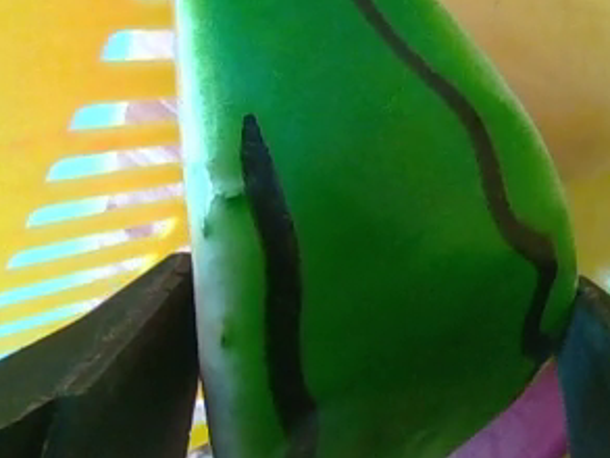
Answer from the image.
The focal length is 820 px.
Estimate the extra distance from the camera to the spot at pixel (71, 188) compared with the spot at pixel (425, 88).
=> 7.1 cm.
Give me the direct distance from the spot at pixel (534, 5) to the spot at pixel (425, 88).
=> 5.4 cm.
What's the range from the camera to the spot at pixel (75, 5)?
=> 13.6 cm.
Camera-to-spot at pixel (344, 150) range?
=> 10.1 cm.
